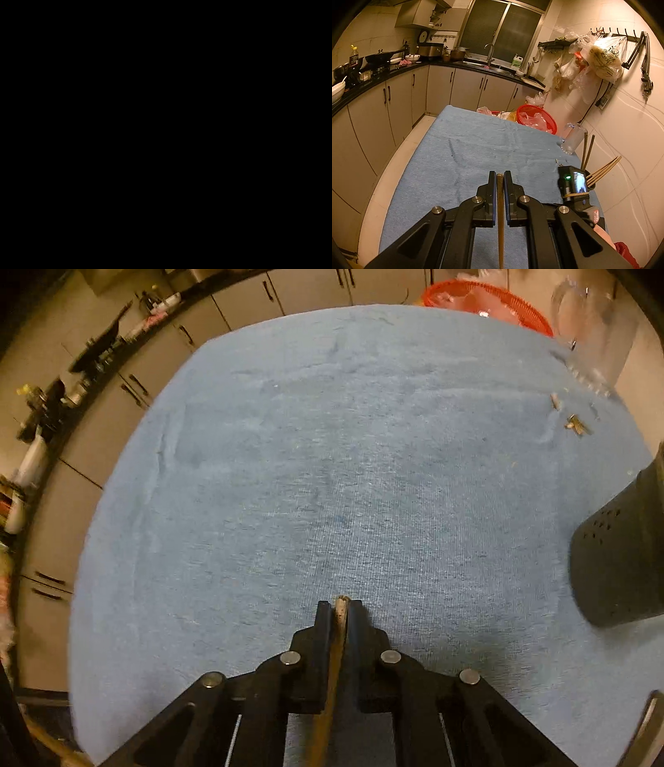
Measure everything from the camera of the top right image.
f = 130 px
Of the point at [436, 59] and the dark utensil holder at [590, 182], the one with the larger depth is the point at [436, 59].
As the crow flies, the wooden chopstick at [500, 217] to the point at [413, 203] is 0.211m.
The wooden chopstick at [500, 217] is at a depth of 0.112m.
